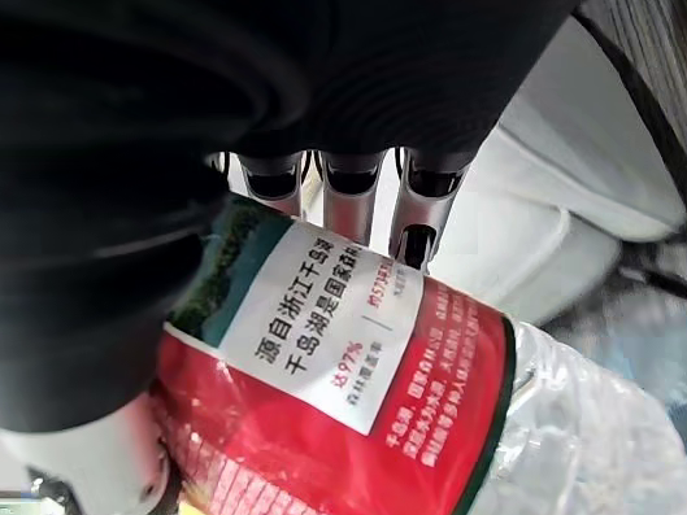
What's the distance from my viewpoint to the label located at (346, 443) (meters)?
Answer: About 0.076 metres.
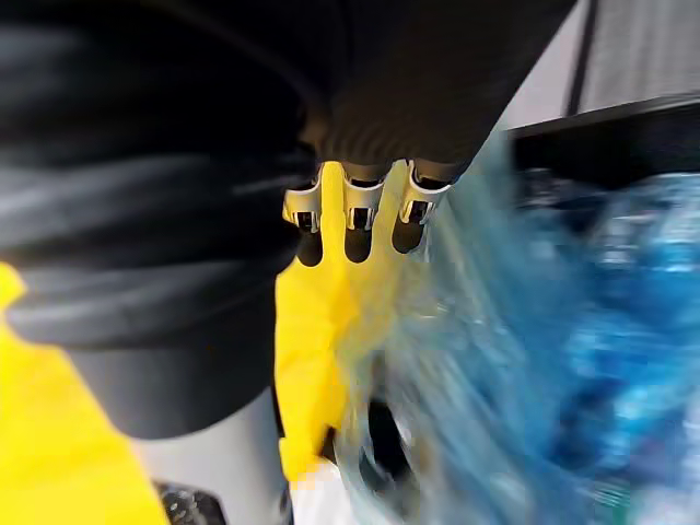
What's the distance from my viewpoint to the surface at (497, 94) (meters)?
Answer: About 0.066 metres.
